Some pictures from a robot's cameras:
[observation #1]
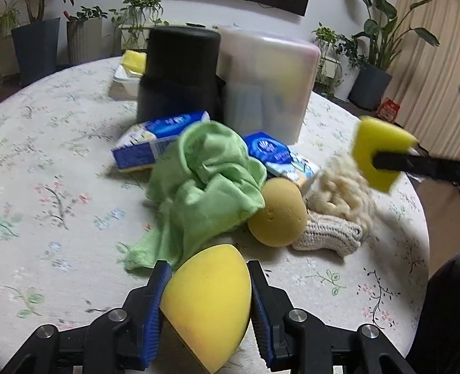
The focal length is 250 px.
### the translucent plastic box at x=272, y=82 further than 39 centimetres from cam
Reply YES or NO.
NO

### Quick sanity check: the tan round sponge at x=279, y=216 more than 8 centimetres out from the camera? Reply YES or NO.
YES

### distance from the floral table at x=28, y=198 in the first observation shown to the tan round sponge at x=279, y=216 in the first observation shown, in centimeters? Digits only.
18.6

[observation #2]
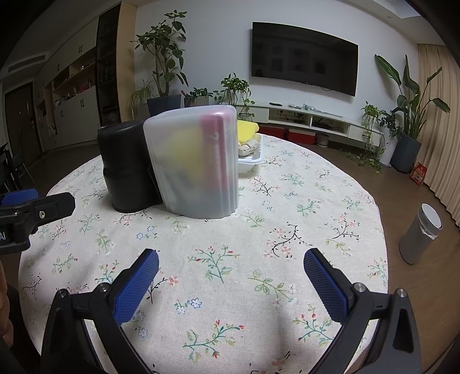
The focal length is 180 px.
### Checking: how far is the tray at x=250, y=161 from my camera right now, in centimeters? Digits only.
27.2

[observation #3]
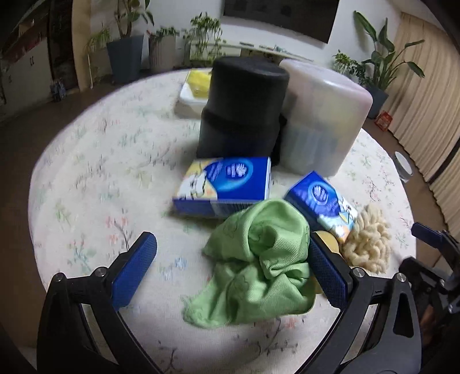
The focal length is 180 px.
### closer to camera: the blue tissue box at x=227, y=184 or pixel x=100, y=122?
blue tissue box at x=227, y=184

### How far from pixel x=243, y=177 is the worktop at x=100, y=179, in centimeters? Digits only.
15.4

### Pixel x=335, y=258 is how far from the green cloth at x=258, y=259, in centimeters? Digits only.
4.2

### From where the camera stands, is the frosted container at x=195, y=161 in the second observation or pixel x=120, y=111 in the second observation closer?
frosted container at x=195, y=161 in the second observation

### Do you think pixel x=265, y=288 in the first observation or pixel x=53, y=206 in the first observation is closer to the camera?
pixel x=265, y=288 in the first observation

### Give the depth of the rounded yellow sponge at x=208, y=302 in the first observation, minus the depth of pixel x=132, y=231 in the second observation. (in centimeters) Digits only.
-11.6

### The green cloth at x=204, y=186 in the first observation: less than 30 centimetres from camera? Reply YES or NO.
YES

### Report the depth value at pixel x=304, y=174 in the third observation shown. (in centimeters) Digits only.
20.4

